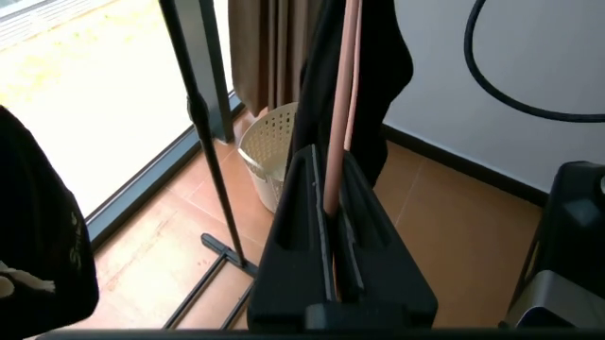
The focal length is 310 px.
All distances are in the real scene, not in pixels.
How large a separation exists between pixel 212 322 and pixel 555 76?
143.6 centimetres

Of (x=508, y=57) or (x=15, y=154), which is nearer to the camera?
(x=15, y=154)

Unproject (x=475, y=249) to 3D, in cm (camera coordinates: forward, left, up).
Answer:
(122.8, -71.5, -32.0)

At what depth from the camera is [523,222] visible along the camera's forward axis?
1.310 m

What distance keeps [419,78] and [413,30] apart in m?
0.207

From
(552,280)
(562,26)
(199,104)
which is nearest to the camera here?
(552,280)

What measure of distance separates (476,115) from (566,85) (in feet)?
1.001

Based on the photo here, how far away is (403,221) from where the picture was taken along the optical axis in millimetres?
1302

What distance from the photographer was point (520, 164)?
4.278 ft

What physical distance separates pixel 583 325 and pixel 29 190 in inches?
25.55

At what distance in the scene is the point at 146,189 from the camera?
129.7 centimetres

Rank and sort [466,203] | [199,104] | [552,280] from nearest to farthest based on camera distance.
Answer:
[552,280]
[199,104]
[466,203]

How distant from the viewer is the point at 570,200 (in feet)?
1.332

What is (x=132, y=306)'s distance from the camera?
1075 millimetres

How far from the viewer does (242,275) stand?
1.146m

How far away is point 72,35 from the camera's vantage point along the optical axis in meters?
0.858

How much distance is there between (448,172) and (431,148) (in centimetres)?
13.9

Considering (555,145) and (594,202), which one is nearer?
(594,202)

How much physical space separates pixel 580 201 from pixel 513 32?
84.8 cm

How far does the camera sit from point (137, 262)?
1167 mm

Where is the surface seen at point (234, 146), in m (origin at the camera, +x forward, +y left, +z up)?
(1.532, 0.320, 0.122)

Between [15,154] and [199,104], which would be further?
[199,104]

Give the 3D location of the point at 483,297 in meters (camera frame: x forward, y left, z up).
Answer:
(1.117, -0.683, -0.466)
